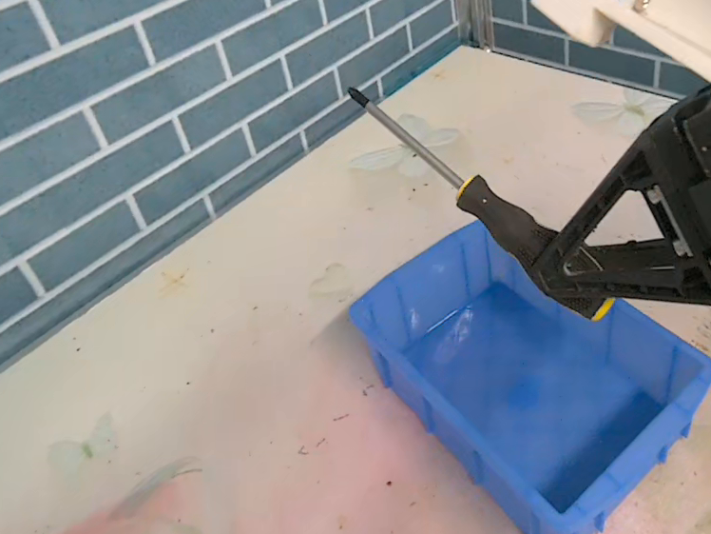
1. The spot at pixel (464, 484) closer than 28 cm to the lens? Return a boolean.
false
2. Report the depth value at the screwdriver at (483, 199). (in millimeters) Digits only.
276
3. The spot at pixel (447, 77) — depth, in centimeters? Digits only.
73.7
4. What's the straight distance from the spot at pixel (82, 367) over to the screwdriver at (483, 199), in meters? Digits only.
0.373
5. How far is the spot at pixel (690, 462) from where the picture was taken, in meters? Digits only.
0.363
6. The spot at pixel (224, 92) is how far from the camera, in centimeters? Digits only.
62.0
